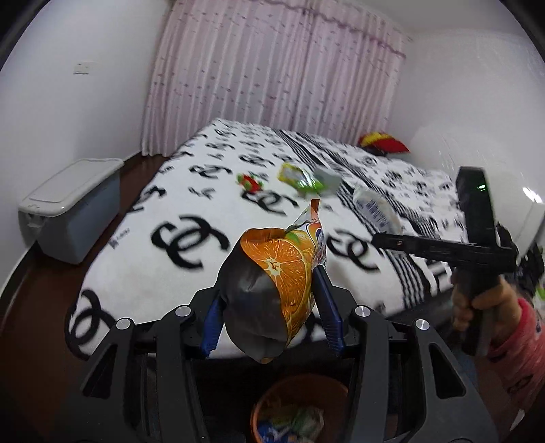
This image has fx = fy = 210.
Can you tell if the surface at (299, 94) is more than 420 centimeters away from the camera? (Y/N)
N

How far from the surface at (385, 82) is the surface at (117, 347)?
Straight line: 317.7 centimeters.

Distance of the surface at (385, 82) from the lens?
It's roughly 206.6 centimeters from the lens.

how far between the surface at (280, 333) and the surface at (371, 246)
It's about 33.4 centimeters.

What's the depth to the surface at (280, 333)?
Roughly 8.7 centimeters.

Tell me how much more distant the surface at (415, 121) is than the surface at (117, 347).
Approximately 184.9 centimeters.

